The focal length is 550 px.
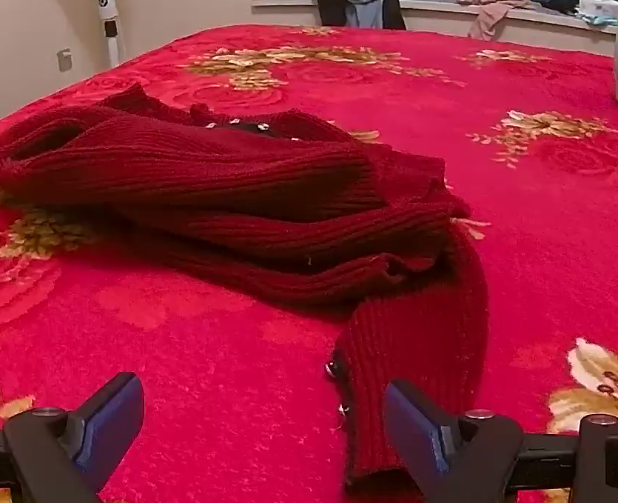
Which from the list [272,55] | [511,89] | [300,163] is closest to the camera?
[300,163]

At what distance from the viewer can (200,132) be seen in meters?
0.48

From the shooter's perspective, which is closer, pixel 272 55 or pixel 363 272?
pixel 363 272

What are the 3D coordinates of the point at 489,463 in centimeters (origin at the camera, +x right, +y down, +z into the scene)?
(2.8, 3.2, 7.8)

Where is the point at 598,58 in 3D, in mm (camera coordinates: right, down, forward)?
(821, -536, 1342)

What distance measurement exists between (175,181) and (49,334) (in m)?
0.14

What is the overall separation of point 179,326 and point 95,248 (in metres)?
0.14

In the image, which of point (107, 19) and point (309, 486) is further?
point (107, 19)

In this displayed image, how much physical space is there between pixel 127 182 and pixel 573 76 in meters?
1.10

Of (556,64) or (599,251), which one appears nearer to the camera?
(599,251)

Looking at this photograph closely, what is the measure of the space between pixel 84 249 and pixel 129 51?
1.98m

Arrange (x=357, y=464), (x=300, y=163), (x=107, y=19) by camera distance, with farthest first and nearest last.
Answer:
1. (x=107, y=19)
2. (x=300, y=163)
3. (x=357, y=464)

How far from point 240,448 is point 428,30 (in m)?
1.98

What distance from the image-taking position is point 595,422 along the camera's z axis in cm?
8.7

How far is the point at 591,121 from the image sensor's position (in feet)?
2.74

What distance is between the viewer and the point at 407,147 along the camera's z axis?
68.0 centimetres

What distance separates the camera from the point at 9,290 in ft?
1.30

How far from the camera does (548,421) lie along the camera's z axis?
288mm

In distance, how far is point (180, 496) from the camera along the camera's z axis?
250 millimetres

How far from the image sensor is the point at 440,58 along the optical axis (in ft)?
3.93

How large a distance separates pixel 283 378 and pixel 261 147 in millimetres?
215

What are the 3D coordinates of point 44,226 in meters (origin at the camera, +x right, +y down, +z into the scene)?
(-0.255, -0.025, 0.494)

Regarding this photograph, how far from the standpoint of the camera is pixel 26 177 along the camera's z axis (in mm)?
440
